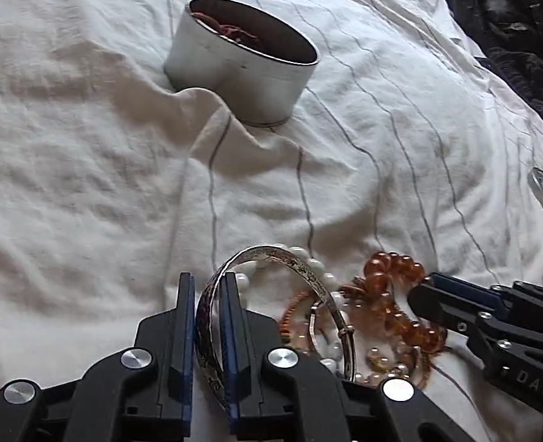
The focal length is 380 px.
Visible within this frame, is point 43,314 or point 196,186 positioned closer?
point 43,314

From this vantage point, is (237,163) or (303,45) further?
(303,45)

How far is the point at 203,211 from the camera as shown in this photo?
0.514ft

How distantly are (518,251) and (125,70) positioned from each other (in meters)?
0.324

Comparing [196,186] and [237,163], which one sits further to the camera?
[237,163]

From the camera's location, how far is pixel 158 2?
267mm

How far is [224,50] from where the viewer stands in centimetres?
19.8

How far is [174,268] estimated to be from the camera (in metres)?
0.137

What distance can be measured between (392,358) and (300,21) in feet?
1.117

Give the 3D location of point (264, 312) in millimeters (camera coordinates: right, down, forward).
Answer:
(-2, 37, 152)

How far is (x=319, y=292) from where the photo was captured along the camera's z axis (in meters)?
0.164

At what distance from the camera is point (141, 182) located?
155 millimetres

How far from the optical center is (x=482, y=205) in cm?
29.3

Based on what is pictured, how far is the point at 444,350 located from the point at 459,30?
33.36 inches

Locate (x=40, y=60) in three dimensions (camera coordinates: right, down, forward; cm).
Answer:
(-12.2, -8.6, 16.2)

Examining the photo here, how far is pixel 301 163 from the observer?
8.40 inches

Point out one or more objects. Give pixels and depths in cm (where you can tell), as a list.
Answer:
- silver bangle (253, 281)
- tin (240, 70): 20.5 cm

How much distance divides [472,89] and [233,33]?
1.568 ft
